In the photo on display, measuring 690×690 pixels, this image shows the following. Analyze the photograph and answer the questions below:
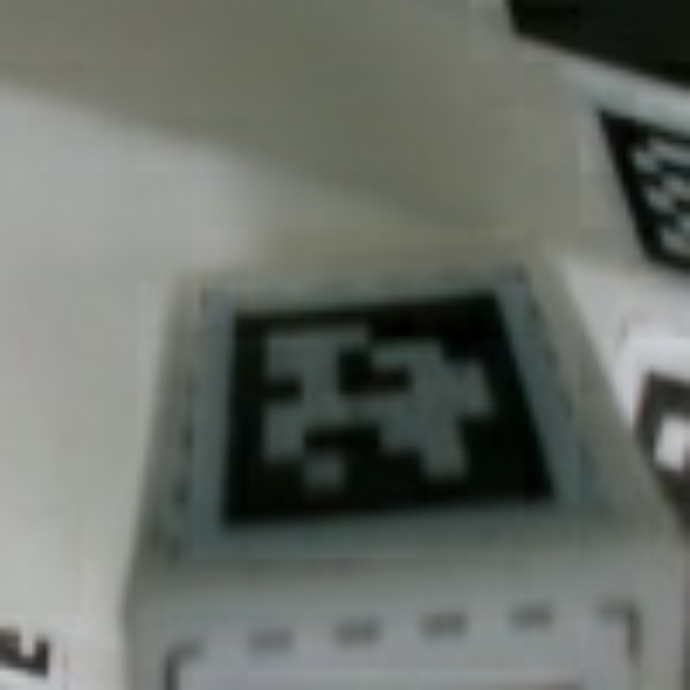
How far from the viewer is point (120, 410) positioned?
0.317 feet

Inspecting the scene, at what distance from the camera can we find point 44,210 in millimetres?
94

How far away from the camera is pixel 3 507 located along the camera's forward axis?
0.100 meters

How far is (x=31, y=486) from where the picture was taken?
0.099m

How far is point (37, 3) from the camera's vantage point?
0.097 meters

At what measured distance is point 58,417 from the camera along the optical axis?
0.098 m
